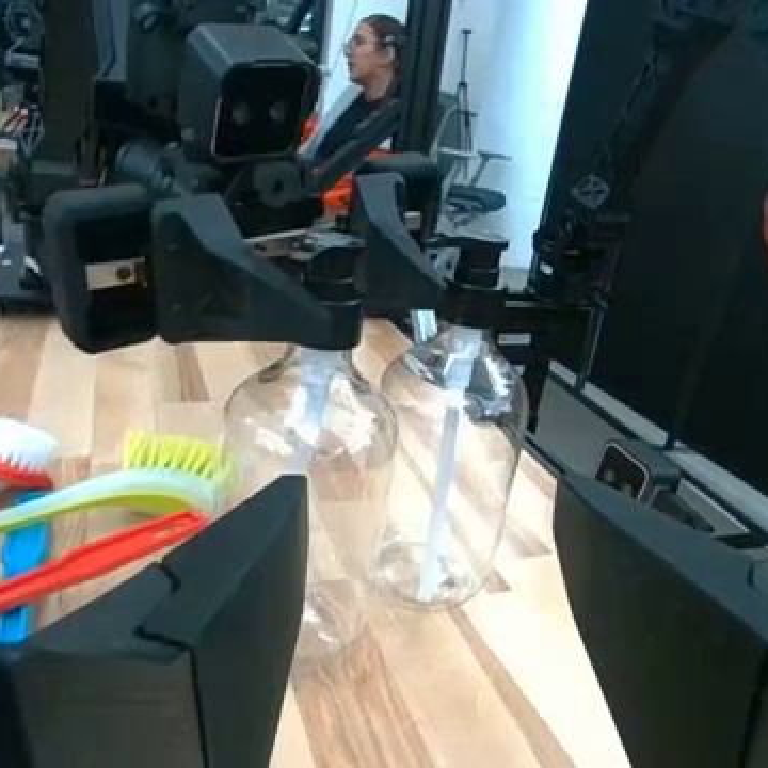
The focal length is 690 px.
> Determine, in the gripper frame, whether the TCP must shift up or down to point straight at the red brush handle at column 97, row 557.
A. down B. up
A
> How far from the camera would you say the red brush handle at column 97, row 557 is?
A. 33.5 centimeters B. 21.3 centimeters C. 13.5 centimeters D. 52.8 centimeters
A
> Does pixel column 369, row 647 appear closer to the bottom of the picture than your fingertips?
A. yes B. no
A
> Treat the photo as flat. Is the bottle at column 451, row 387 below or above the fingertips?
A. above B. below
A
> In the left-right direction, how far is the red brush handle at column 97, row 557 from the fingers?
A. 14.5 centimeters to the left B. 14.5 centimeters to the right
A
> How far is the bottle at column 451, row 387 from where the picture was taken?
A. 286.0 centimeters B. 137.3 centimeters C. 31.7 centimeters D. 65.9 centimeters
C
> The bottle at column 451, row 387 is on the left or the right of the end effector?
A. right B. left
A
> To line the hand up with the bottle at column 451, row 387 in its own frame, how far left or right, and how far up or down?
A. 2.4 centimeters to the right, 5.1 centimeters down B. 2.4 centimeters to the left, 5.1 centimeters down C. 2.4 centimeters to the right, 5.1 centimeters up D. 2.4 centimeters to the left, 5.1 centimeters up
A
